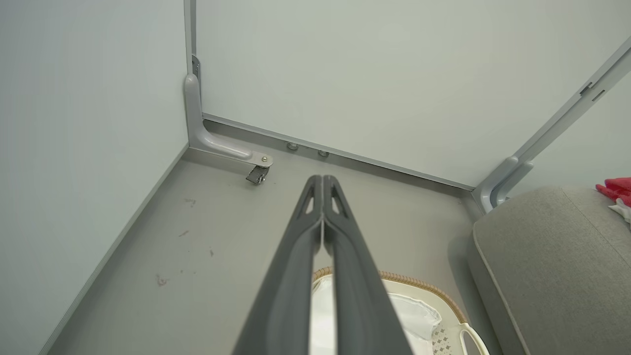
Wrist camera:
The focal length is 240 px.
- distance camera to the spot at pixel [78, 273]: 31.4 centimetres
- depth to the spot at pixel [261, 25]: 52.6 centimetres
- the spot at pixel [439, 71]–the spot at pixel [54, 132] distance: 69.8 centimetres
